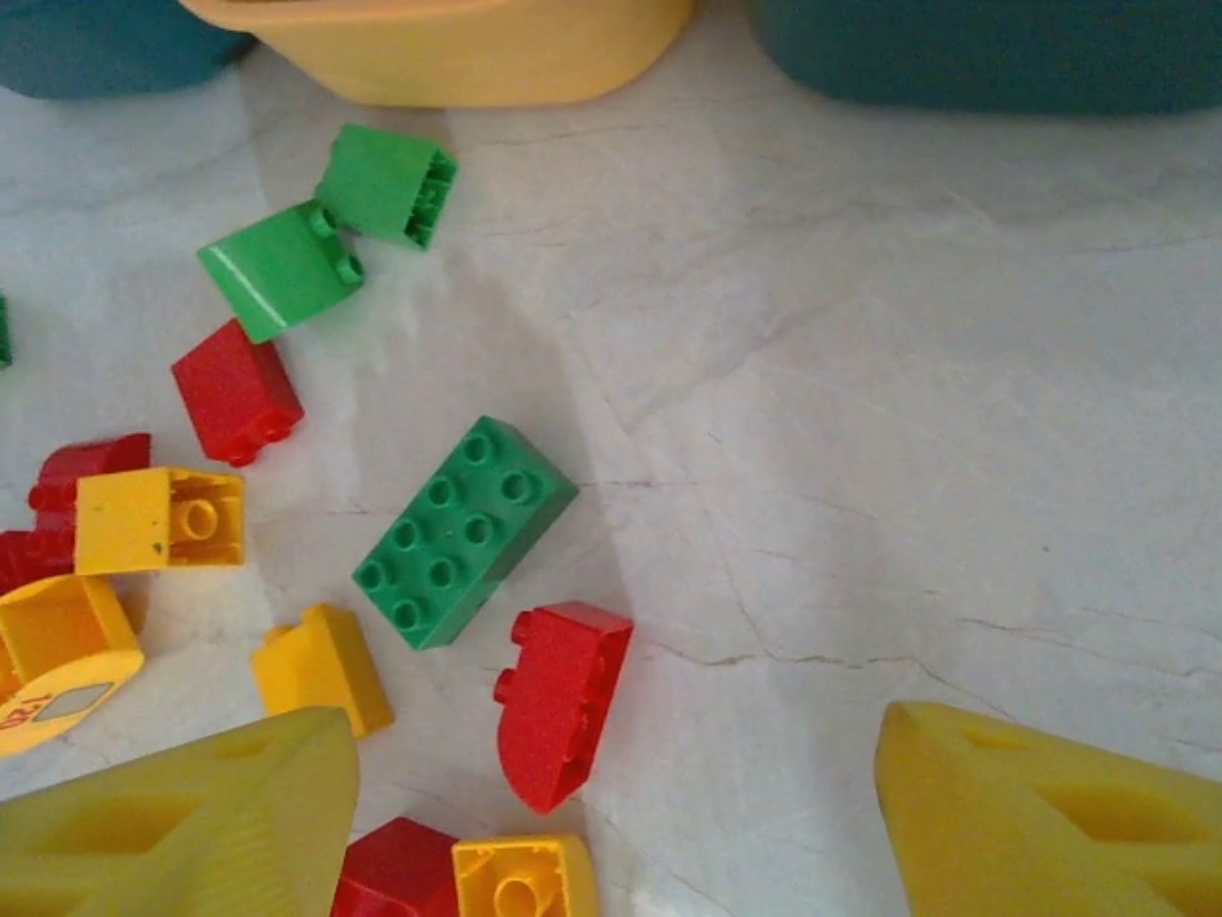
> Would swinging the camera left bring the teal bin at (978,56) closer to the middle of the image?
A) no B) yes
A
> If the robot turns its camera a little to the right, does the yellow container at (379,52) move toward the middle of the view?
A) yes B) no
B
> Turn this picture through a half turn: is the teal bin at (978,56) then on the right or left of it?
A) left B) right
A
